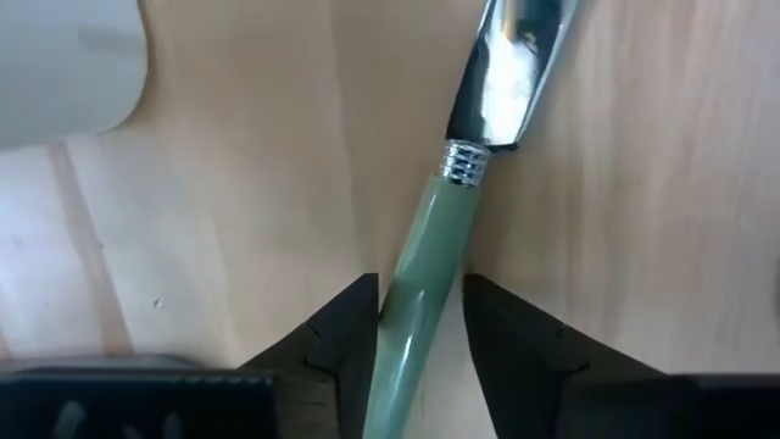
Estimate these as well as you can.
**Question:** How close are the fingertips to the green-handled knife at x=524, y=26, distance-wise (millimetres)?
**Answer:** 68

